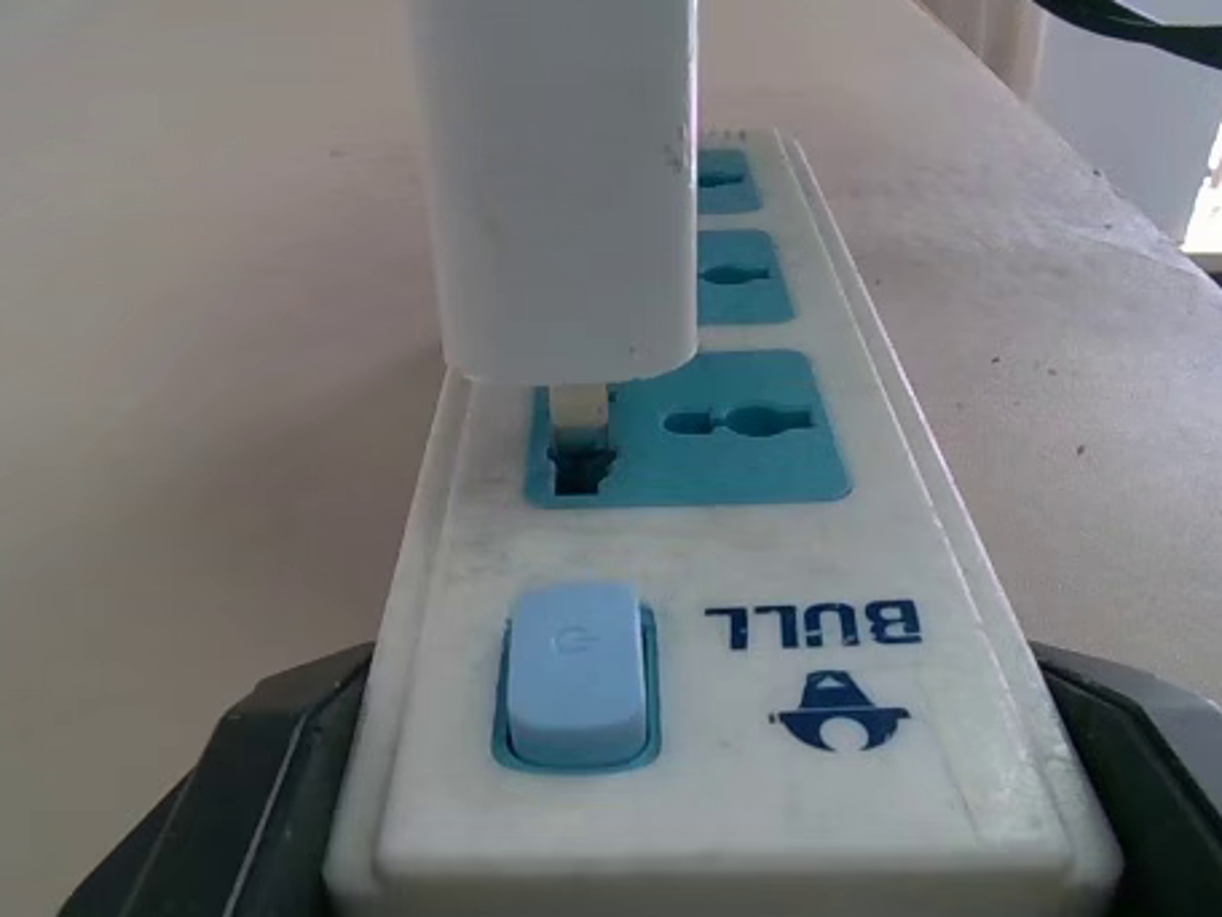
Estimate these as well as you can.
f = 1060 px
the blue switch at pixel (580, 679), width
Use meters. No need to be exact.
About 0.01 m across.
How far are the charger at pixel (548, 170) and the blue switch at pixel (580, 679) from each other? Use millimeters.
Close to 41 mm.
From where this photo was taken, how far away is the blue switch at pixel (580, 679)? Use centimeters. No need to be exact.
The blue switch at pixel (580, 679) sits about 8 cm away.
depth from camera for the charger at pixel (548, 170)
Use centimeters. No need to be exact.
Looks like 8 cm.
